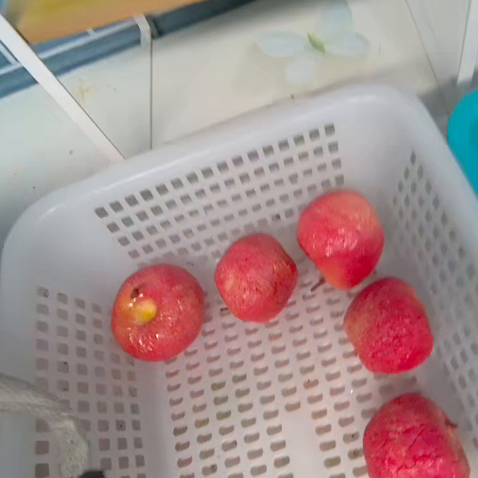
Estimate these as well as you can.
A card covers exactly one half of the image, right or left. Which half must it be if the red apple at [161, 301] is showing?

right

Dragging the red apple to the left in the image: toward the centre or away from the centre?

away from the centre

